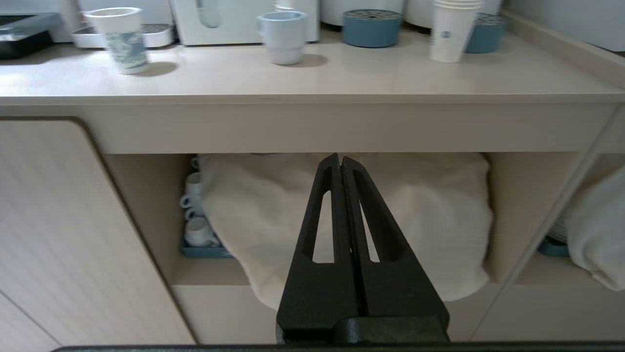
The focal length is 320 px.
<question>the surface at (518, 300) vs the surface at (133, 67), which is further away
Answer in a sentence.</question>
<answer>Of the surface at (518, 300) and the surface at (133, 67), the camera is farther from the surface at (518, 300).</answer>
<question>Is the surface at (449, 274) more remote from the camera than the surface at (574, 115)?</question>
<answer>Yes.</answer>
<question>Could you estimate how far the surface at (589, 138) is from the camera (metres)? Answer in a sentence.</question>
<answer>The surface at (589, 138) lies at roughly 0.514 m from the camera.</answer>
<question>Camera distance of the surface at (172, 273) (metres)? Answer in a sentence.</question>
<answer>The distance between the lens and the surface at (172, 273) is 0.786 m.</answer>
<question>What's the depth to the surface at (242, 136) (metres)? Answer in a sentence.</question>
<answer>Measured from the camera, the surface at (242, 136) is 0.511 m away.</answer>
